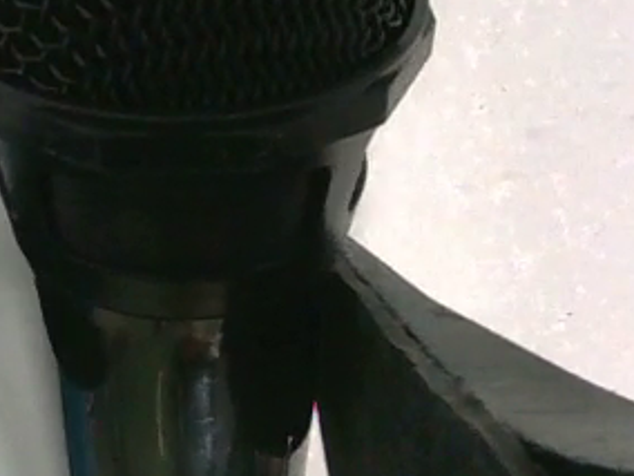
**Find the depth of point (626,392). Answer in millimeters. A rough figure will do. Leave out the unit.**
185

**Can you tell me which is farther away, point (554,177) or point (50,10)?**
point (554,177)

**Distance of point (358,61) from the lens? Answer in millimeters. A rough figure will do. Leave out the unit.**
94

**How far from the camera would you say point (630,441) is? Answer in millimeters. A rough figure will do. Leave out the unit.**
76

**Tell me the distance from the viewpoint to point (617,289). Answer in millimeters. A rough figure will do. Leave out the unit.**
169

**Along the viewing direction, how far away is point (590,260)? Answer in millimeters. A rough figure will do. Leave out the unit.**
163

